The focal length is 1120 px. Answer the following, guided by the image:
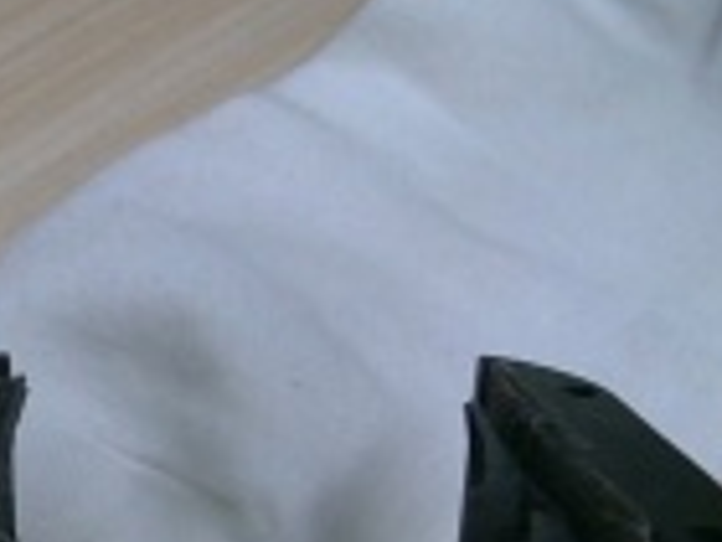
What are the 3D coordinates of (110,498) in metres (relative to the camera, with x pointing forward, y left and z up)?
(0.099, 0.023, -0.021)

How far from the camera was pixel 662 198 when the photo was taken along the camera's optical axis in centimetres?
17.4

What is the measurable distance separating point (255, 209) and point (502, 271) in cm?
3.6

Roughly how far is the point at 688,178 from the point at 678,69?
2.1 cm

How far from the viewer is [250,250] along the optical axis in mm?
127

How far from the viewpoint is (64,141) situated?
16.0 centimetres

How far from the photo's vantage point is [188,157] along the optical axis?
13.8 centimetres

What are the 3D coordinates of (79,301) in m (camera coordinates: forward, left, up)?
(0.110, 0.028, -0.003)

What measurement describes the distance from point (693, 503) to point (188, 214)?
69mm

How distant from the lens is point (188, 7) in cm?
18.6

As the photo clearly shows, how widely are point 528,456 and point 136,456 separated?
0.118 ft

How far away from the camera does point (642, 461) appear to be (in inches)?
3.27

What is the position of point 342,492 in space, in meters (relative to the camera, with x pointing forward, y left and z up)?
(0.105, 0.002, -0.021)

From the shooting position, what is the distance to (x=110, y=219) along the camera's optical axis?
0.395 ft

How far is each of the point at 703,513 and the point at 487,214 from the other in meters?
0.087

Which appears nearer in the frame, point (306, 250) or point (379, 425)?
point (379, 425)

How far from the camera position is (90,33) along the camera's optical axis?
17.6 centimetres

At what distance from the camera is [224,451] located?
0.341 feet
